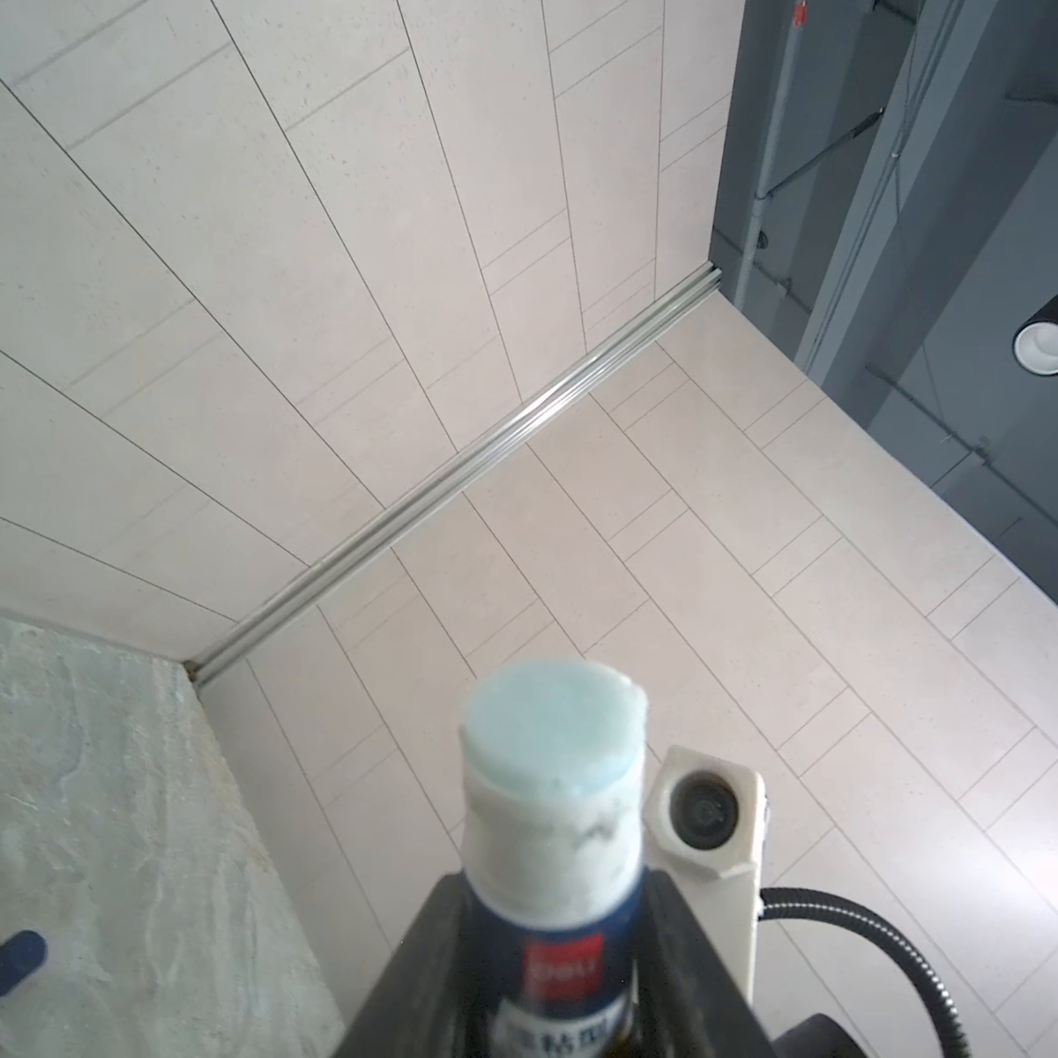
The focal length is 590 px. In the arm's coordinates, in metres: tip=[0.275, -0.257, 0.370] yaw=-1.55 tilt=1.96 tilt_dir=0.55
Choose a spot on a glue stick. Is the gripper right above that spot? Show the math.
Glue stick: pixel (553, 825)
Where the gripper would land: left of the image
Gap right in the image ≈ -0.014 m (as if seen from straight overhead; perspective puts the point's pixel right of the landing spot)
Gap up in the image ≈ -0.027 m
Image right, in the arm's axes = (cos(yaw), sin(yaw)) = (cos(-1.55), sin(-1.55)) = (0.021, -1.000)
Image up, in the arm's axes = (-sin(yaw), cos(yaw)) = (1.000, 0.021)
Move = gap right · image right + gap up · image up = -0.014 · (0.021, -1.000) + (-0.027) · (1.000, 0.021) = (-0.027, 0.013) m
Goal = tip + move = (0.275, -0.257) + (-0.027, 0.013) = (0.248, -0.244) m
Distance to move = √((-0.027)² + 0.013²) = 0.030 m
Lined up (within 0.02 m)? 0.030 ≥ 0.02, so no
